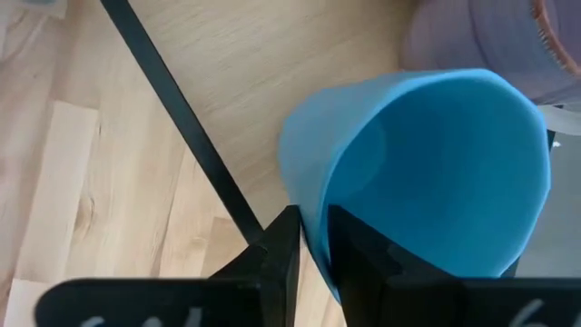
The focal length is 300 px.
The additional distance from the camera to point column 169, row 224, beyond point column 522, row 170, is 0.218 m.
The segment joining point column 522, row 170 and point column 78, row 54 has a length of 0.368 m.
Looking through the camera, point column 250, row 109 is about 0.184 m away.
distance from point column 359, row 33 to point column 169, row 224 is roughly 0.268 m
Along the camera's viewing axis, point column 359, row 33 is 0.192 m out.
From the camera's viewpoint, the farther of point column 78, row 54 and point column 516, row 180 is point column 78, row 54.
